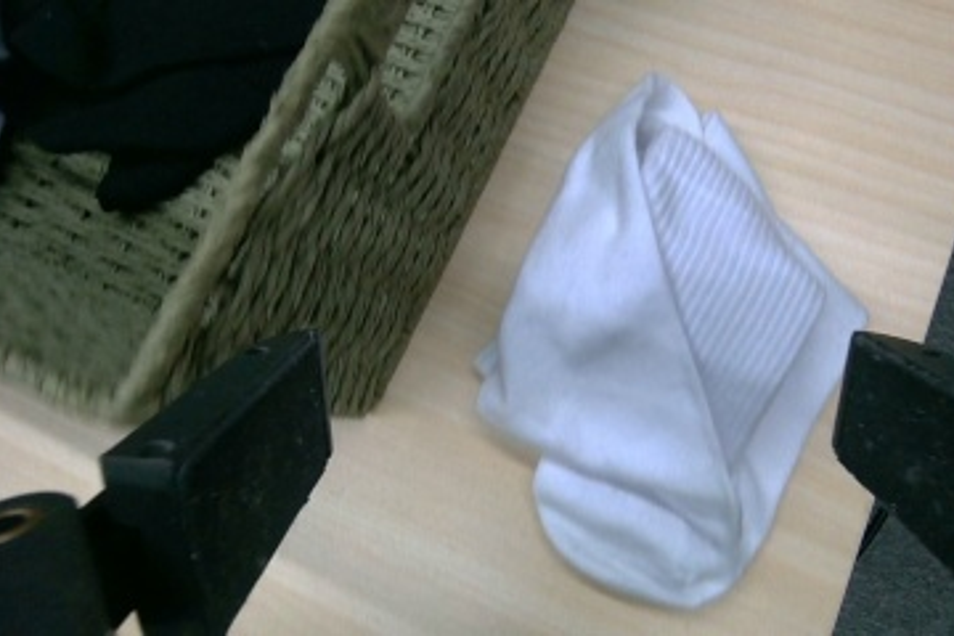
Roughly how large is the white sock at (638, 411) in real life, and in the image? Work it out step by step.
Physical size ≈ 15.5 cm
Endpoints: (568, 561), (751, 172)
Apparent size = √((751 − 568)² + (561 − 172)²) = 430 px
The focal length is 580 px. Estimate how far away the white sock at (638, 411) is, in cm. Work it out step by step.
Distance from the camera = focal length × physical size ÷ apparent size = 580 × 15.5 ÷ 430 = 20.9 cm
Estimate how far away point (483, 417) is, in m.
0.217
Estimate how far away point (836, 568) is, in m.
0.196
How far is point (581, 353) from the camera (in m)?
0.198
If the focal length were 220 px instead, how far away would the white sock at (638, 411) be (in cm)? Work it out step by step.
Distance from the camera = focal length × physical size ÷ apparent size = 220 × 15.5 ÷ 430 = 7.9 cm
